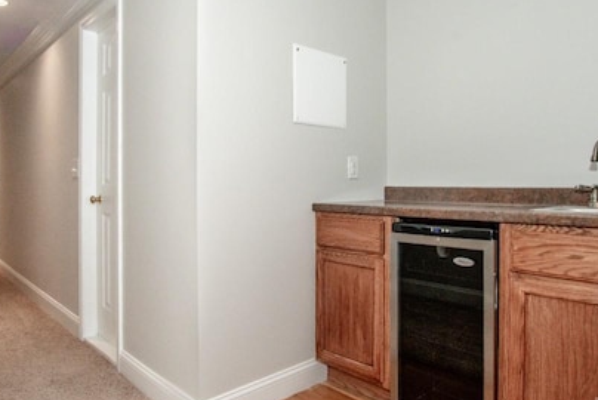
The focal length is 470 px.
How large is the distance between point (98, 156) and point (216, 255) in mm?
1515

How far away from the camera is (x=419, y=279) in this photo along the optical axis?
6.79 feet

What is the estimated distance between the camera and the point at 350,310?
7.74 feet

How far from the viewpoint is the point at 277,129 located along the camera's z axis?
229 cm

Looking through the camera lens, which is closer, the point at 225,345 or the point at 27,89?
the point at 225,345

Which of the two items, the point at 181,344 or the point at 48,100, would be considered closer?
the point at 181,344

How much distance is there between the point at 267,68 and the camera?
2.22m

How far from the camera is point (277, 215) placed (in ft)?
7.59

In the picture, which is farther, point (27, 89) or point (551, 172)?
point (27, 89)

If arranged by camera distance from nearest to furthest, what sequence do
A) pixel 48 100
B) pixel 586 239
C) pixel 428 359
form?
pixel 586 239 → pixel 428 359 → pixel 48 100

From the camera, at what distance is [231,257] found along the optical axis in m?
2.13

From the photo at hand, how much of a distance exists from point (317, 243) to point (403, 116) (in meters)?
1.01

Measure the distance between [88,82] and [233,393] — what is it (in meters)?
2.19

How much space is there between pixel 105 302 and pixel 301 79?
1.94 m

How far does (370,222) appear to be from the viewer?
2245 mm

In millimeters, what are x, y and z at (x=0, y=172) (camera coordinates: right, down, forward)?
(-3438, -317, 5227)

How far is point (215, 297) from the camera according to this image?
2083 mm

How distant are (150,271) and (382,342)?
3.85 feet

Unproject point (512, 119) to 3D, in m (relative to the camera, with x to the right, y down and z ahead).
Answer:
(1.11, -0.43, 2.49)

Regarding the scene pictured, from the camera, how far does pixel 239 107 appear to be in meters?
2.11

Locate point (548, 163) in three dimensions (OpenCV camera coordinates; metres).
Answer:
(1.22, -0.18, 2.38)

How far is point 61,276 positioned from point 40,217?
0.75m

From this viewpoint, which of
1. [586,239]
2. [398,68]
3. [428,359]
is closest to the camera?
[586,239]
